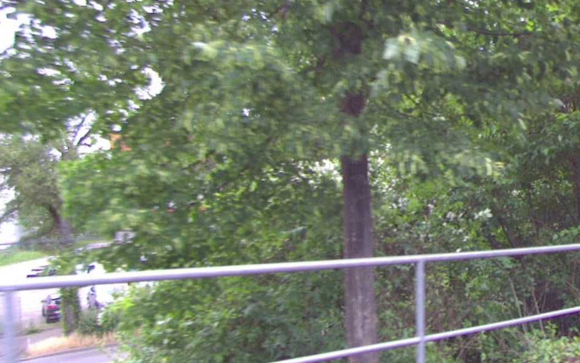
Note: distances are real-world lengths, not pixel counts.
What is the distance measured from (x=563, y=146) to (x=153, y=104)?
4.96 meters

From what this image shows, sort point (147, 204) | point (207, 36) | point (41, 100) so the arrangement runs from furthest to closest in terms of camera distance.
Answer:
point (41, 100) → point (147, 204) → point (207, 36)

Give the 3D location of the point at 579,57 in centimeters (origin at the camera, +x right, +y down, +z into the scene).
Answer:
(190, -79, 382)

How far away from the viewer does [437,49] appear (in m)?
2.90

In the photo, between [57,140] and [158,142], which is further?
[57,140]

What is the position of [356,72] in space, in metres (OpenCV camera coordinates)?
(0.41, -0.63, 3.71)

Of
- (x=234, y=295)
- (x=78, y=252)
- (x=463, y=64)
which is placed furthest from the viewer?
(x=234, y=295)

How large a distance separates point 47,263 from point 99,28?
1732 mm

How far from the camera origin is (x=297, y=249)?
21.9 ft

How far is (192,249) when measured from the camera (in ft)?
17.4

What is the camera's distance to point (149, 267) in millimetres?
4974

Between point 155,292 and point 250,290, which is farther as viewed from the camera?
point 250,290

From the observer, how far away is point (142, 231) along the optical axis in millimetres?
3828

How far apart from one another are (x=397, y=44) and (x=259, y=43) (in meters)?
1.24

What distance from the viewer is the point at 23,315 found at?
39342 mm

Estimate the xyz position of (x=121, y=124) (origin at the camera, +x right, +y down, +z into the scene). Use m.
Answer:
(-1.19, -0.40, 4.74)

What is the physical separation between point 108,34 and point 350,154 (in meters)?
2.24

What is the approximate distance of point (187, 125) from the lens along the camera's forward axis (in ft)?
12.1

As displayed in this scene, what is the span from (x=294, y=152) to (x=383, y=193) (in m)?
1.45

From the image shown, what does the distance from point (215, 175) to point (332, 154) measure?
157 cm

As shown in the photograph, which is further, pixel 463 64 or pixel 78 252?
pixel 78 252

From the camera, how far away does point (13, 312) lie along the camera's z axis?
4063 cm

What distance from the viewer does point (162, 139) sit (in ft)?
14.8
